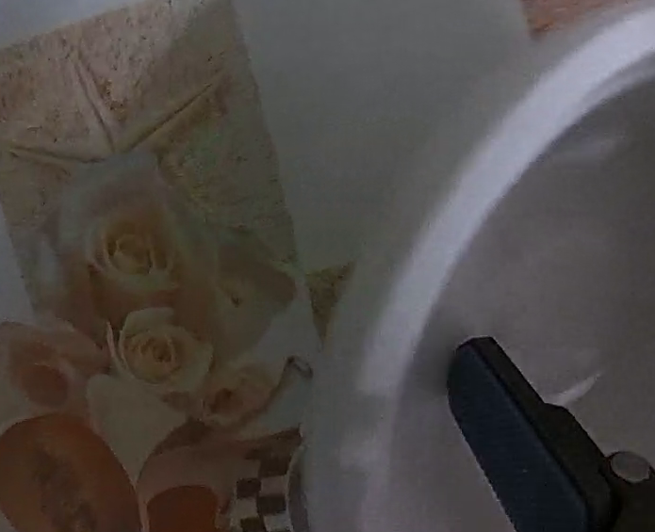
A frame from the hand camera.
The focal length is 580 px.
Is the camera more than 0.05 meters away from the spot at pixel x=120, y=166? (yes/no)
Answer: yes
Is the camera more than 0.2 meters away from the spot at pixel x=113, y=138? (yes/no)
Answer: no
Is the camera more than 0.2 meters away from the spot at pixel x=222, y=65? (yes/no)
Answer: no
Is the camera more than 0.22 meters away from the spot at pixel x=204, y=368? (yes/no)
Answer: no
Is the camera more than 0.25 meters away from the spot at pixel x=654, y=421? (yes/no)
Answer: no
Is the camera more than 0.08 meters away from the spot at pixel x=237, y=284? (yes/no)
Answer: yes
